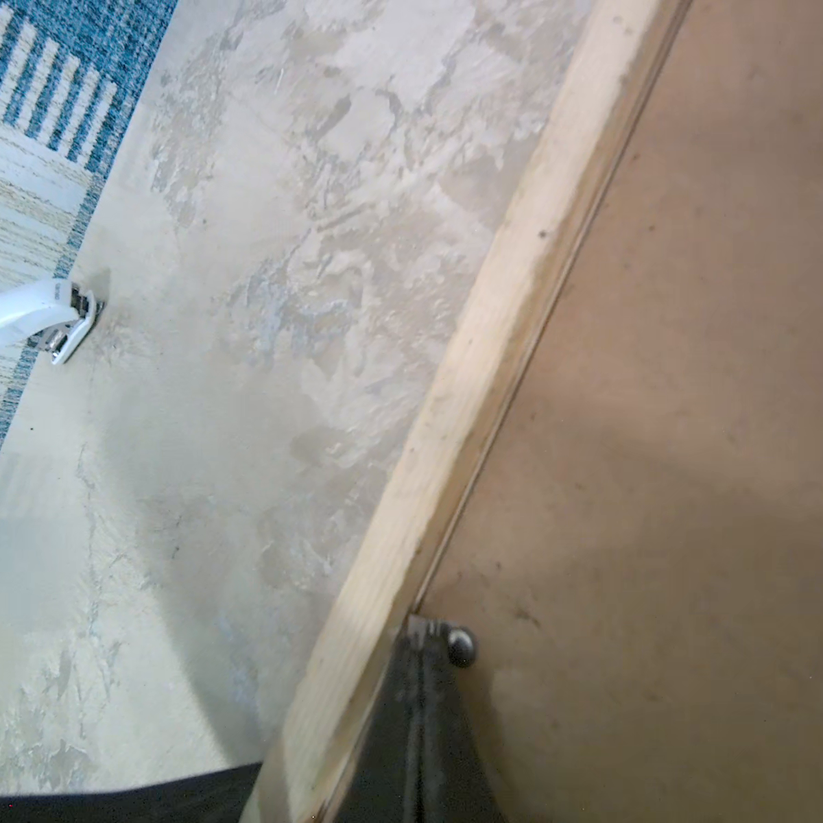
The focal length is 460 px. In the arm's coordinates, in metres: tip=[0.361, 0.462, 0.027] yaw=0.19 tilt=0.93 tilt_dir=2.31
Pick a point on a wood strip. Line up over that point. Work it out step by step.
Wood strip: at (628, 32)
Going straight down, the gripper lands at: (450, 657)
Gap right in the picture ≈ 0.056 m
Gap up in the picture ≈ 0.127 m
Picture right, in the arm's axes = (cos(yaw), sin(yaw)) = (cos(0.19), sin(0.19)) = (0.982, 0.189)
Picture up, in the arm's axes = (-sin(yaw), cos(yaw)) = (-0.189, 0.982)
Move = gap right · picture right + gap up · picture up = 0.056 · (0.982, 0.189) + 0.127 · (-0.189, 0.982) = (0.031, 0.135) m
Goal = tip + move = (0.361, 0.462) + (0.031, 0.135) = (0.392, 0.597) m
Distance to move = √(0.031² + 0.135²) = 0.139 m
Already lined up (within 0.02 m)? 0.139 ≥ 0.02, so no
